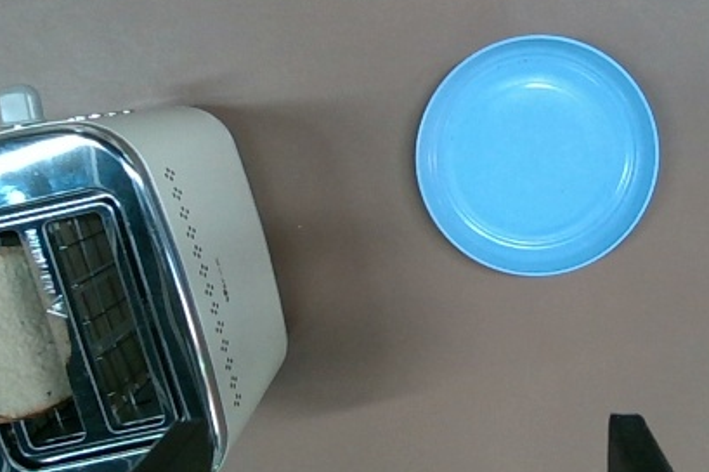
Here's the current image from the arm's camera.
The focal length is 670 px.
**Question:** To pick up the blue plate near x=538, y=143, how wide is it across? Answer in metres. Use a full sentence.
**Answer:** The blue plate near x=538, y=143 is approximately 0.199 m in width.

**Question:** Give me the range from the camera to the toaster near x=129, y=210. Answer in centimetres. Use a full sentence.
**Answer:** The toaster near x=129, y=210 sits 39.7 cm from the camera.

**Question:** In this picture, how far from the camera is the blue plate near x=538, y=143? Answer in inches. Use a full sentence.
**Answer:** The camera is separated from the blue plate near x=538, y=143 by 22.2 in.

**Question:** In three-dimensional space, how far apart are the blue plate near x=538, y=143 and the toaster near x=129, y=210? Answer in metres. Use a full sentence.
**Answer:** Taking depth into account, the blue plate near x=538, y=143 and the toaster near x=129, y=210 are 0.315 m apart.

